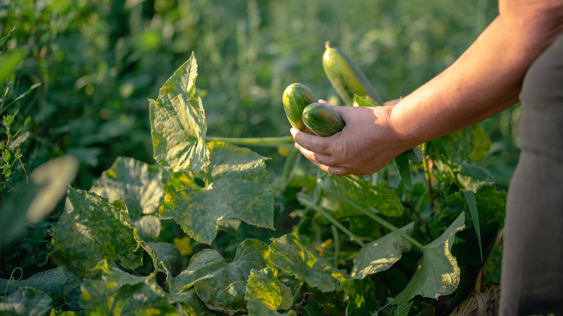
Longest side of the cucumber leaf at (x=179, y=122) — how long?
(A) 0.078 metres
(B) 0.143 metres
(B) 0.143 metres
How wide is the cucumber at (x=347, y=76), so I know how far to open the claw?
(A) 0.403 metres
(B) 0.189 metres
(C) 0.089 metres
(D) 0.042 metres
(D) 0.042 metres
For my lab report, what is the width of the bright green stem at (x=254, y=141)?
0.010 metres
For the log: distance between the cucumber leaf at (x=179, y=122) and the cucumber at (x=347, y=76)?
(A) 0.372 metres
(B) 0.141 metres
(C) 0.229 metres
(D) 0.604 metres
(C) 0.229 metres
